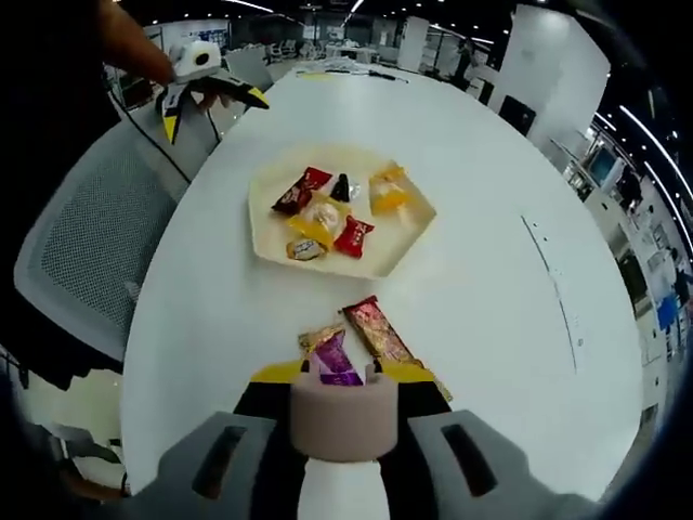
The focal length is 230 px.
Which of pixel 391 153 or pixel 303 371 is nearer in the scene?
pixel 303 371

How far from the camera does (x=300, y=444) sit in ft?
0.17

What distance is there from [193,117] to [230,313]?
387 millimetres

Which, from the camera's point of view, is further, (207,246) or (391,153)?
(391,153)

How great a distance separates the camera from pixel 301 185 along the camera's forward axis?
26.6 centimetres

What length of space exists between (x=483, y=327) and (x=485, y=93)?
150.66 inches

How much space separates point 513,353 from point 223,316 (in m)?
0.31

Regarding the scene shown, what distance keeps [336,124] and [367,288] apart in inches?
15.17

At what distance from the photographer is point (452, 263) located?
0.813ft

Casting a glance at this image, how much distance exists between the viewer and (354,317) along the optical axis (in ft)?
0.62

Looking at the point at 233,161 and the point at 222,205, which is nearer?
the point at 222,205

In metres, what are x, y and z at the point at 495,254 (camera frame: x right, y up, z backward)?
(0.209, 0.012, -0.265)

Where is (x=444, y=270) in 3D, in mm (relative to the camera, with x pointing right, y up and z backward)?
(114, -8, -242)

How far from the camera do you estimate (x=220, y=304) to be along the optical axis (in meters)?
0.19

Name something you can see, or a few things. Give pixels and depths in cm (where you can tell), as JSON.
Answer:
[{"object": "hexagonal tray", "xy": [263, 229], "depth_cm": 24.1}, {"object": "purple wrapper", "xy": [331, 361]}, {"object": "desk", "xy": [520, 358], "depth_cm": 18.6}, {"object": "red-brown bar", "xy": [376, 327], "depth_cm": 18.6}]

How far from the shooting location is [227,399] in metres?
0.15

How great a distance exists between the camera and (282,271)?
0.726ft

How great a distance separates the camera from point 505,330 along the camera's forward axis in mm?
204
